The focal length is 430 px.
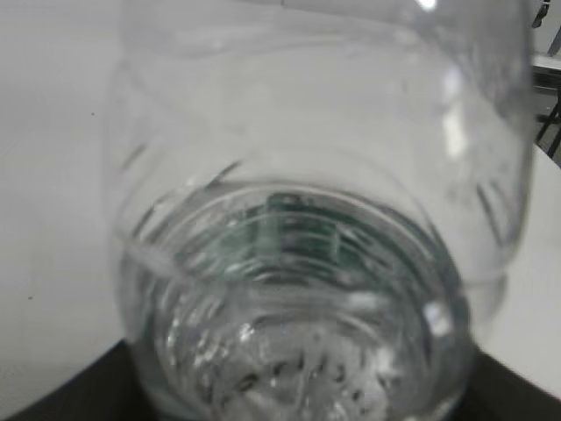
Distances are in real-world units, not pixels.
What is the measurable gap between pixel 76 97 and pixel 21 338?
0.159m

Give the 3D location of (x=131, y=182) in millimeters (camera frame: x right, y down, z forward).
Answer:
(-70, -6, 203)

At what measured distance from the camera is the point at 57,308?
14.8 cm

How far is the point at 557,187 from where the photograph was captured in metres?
0.241

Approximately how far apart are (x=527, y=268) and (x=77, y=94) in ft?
0.835

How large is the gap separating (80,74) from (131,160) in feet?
0.330

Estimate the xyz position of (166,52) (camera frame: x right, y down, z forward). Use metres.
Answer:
(-0.079, -0.100, 0.301)

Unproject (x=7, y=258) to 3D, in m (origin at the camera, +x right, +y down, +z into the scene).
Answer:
(-0.101, 0.023, 0.161)

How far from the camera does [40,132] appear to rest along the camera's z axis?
0.224 meters

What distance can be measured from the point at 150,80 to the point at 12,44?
0.355 feet

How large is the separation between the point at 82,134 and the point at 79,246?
3.19 inches

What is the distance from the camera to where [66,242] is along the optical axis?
0.171 m

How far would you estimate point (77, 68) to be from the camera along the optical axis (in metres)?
0.282

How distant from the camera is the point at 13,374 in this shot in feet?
0.425

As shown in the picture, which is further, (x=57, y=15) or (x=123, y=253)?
(x=57, y=15)

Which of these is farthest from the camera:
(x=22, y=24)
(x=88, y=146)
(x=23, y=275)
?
(x=22, y=24)

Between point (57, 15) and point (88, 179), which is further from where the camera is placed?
point (57, 15)

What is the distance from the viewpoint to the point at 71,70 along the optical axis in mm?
279

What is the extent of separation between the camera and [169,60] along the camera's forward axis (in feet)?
0.965

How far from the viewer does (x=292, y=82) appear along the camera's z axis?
0.971 ft

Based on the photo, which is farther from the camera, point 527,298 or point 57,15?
point 57,15

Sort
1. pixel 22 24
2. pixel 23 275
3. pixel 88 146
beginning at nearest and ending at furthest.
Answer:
pixel 23 275
pixel 88 146
pixel 22 24

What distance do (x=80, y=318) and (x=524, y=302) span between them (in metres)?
0.168
